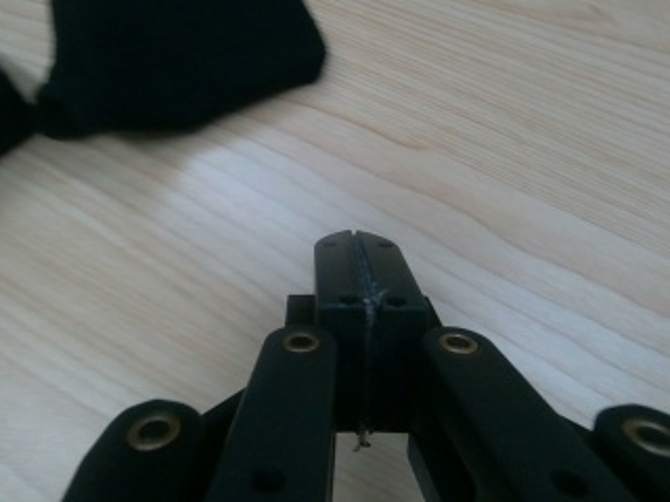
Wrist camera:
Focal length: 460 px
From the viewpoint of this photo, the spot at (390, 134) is 15.7 cm away.
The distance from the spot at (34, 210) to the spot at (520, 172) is 15.7 cm.
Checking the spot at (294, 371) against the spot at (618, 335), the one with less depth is the spot at (294, 371).
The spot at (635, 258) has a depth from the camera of 14.4 cm.
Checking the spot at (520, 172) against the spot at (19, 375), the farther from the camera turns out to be the spot at (520, 172).
